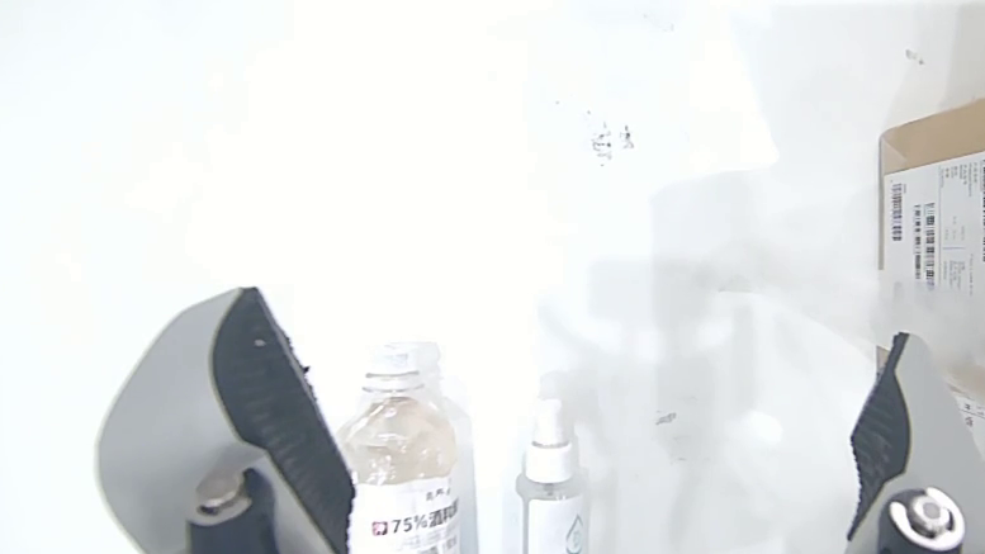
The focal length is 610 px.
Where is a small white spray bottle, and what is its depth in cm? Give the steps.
Pixel: (549, 487)
Edge pixels: (521, 523), (587, 523)
Span in pixels = 587 - 521 = 66 px
Actual span: about 3.7 cm
Depth = focal length * actual span / span in pixels = 610 * 3.7 / 66 = 34.2 cm
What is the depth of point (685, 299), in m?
0.360
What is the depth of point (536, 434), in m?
0.339
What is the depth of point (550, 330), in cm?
35.6
